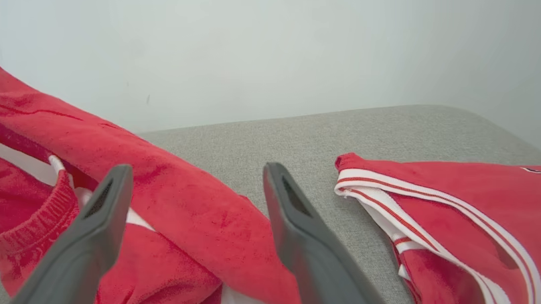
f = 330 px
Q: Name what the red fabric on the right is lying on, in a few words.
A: A speckled grey surface
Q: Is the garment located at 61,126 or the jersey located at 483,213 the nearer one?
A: the garment
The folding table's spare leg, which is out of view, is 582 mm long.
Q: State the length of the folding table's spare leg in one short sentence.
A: The spare leg is 582 mm long.
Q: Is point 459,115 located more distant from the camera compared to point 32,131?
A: yep
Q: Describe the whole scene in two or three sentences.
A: Red fabric items with white trim lie on a speckled grey surface, one bunch on the left and another on the right. Two dark gripper fingers reach in from the bottom of the view. Behind the surface is a plain, pale wall.
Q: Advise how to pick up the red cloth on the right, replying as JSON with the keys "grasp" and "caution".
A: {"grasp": "pinch a raised fold or the striped edge between the fingers", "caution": "lift slowly so the loose fabric does not snag or slip"}
